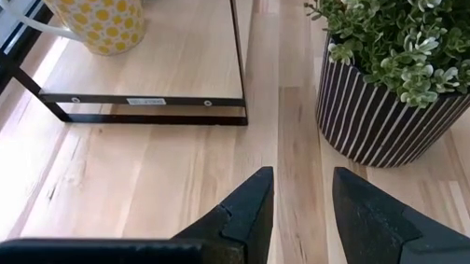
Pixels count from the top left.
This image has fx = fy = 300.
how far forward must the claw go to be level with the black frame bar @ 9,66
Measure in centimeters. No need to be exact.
17
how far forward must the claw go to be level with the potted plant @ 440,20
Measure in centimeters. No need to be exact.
8
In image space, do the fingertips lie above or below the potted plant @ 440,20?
below
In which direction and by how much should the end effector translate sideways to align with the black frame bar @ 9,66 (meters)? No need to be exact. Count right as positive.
-0.25
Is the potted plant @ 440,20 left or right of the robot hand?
right
